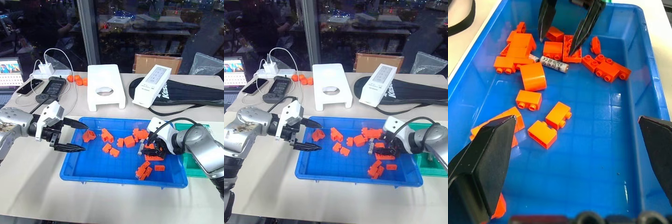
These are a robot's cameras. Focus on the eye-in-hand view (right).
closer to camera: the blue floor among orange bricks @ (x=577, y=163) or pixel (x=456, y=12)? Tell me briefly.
Going with the blue floor among orange bricks @ (x=577, y=163).
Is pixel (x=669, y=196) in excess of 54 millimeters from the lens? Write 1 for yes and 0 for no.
1
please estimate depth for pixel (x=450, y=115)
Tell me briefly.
The camera is 186 millimeters from pixel (x=450, y=115).
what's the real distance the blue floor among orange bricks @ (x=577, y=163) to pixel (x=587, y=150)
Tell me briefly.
Close to 20 millimeters.
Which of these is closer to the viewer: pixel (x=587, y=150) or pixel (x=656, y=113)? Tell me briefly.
Pixel (x=656, y=113) is nearer the lens.
